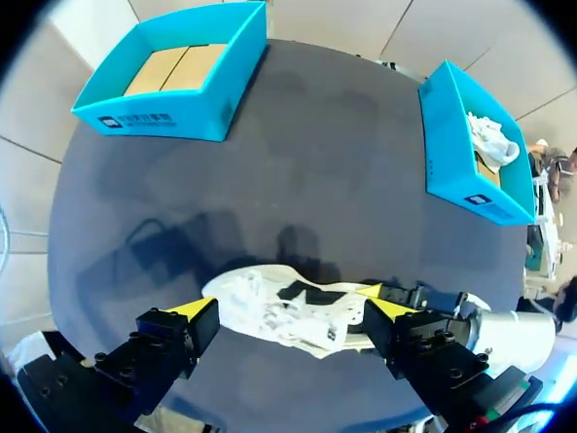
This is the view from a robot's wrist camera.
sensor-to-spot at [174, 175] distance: 333 mm.
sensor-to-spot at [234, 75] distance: 279 mm.
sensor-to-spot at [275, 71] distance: 367 mm.
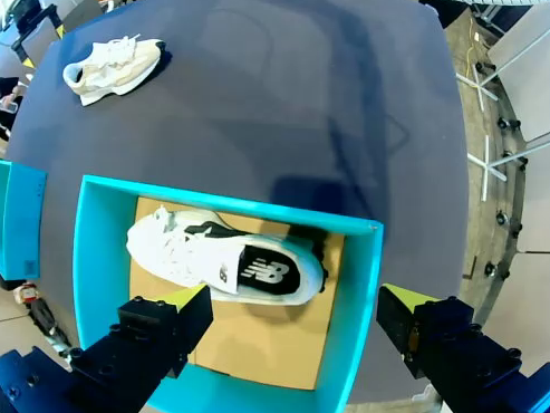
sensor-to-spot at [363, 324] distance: 197 mm.
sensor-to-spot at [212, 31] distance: 410 mm.
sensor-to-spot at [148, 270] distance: 300 mm.
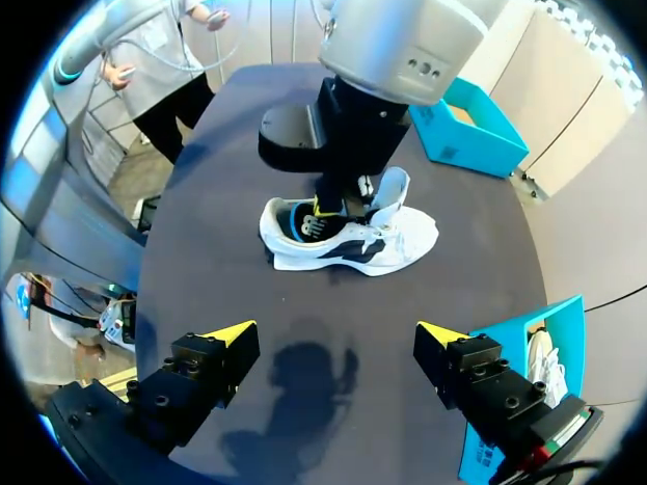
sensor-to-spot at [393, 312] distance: 334 mm.
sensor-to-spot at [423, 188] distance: 438 mm.
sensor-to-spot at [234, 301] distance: 329 mm.
